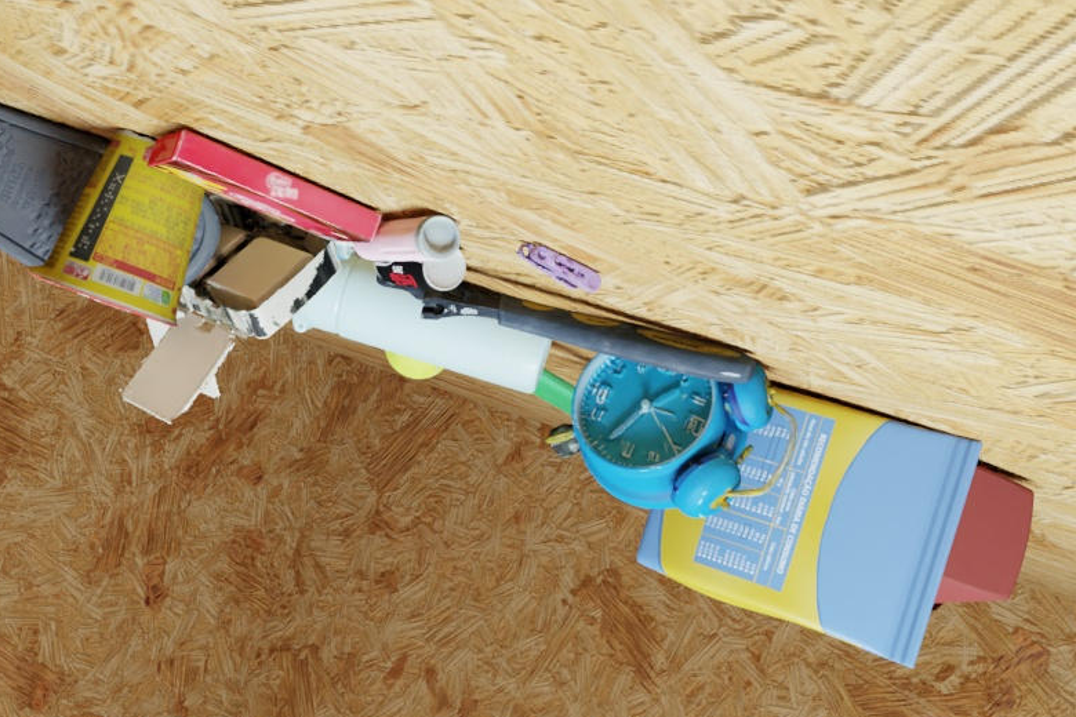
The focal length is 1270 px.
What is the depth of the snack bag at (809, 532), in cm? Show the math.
Opposite edges: (648, 516), (931, 610)
Real size ≈ 21.0 cm
Size in the image = sqrt((931 - 648)^2 + (610 - 516)^2) = 298 px
Depth = focal length * real size / size in the image = 1270 * 21.0 / 298 = 89.5 cm
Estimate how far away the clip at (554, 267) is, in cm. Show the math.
Opposite edges: (519, 246), (600, 287)
Real size ≈ 5.1 cm
Size in the image = sqrt((600 - 519)^2 + (287 - 246)^2) = 91 px
Depth = focal length * real size / size in the image = 1270 * 5.1 / 91 = 71.2 cm
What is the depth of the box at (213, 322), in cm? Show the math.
Opposite edges: (269, 215), (161, 420)
Real size ≈ 17.4 cm
Size in the image = sqrt((269 - 161)^2 + (420 - 215)^2) = 232 px
Depth = focal length * real size / size in the image = 1270 * 17.4 / 232 = 95.2 cm
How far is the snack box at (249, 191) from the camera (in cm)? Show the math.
Opposite edges: (156, 140), (375, 234)
Real size ≈ 15.0 cm
Size in the image = sqrt((375 - 156)^2 + (234 - 140)^2) = 238 px
Depth = focal length * real size / size in the image = 1270 * 15.0 / 238 = 80.0 cm
